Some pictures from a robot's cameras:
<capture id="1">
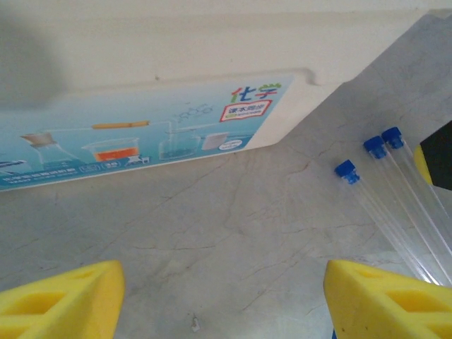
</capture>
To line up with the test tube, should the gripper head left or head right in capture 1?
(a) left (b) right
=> b
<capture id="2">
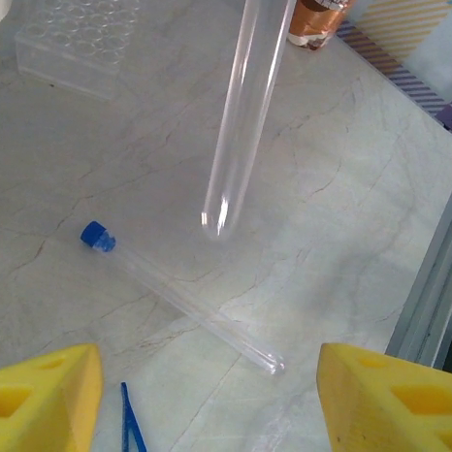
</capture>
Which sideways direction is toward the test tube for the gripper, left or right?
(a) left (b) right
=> a
